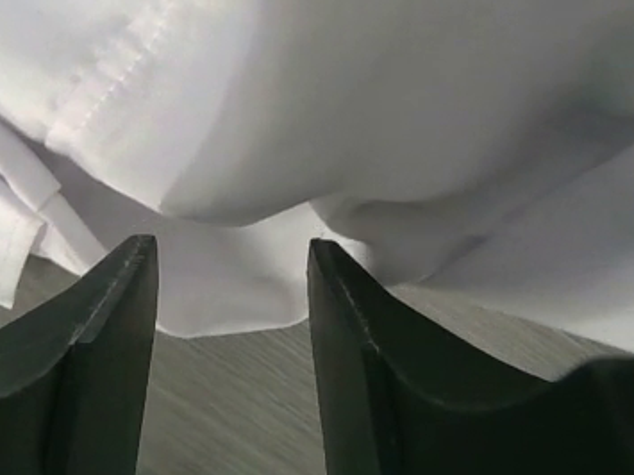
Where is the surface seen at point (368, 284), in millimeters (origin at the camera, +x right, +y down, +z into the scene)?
(8, 7, 114)

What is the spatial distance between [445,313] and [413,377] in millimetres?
106

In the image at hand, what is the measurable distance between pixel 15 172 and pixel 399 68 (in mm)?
94

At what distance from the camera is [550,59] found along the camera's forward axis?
0.13 meters

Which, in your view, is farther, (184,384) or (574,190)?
(184,384)

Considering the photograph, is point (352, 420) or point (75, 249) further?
point (75, 249)

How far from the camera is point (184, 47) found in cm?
13.2

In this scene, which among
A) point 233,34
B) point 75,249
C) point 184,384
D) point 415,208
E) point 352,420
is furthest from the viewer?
point 184,384

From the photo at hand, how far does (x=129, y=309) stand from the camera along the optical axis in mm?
110

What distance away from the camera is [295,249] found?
0.597ft

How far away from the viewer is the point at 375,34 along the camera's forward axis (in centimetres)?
12.1

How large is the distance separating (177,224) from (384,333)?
100 millimetres

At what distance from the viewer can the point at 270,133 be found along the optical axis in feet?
0.43

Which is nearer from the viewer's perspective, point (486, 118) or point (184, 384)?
point (486, 118)

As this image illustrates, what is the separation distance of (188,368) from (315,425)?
0.156 ft

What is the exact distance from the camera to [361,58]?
0.406ft

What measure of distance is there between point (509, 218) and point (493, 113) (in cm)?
2.4

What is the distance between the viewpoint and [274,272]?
18.7 cm

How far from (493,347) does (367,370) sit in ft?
0.35

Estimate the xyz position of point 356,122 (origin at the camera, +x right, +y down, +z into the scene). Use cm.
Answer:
(0.7, -2.2, 13.3)

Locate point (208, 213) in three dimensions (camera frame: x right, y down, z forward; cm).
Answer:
(-2.3, -0.5, 14.9)

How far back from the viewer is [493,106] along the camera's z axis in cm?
13.3

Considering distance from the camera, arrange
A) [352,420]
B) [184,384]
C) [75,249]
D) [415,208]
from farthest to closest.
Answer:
[184,384]
[75,249]
[415,208]
[352,420]
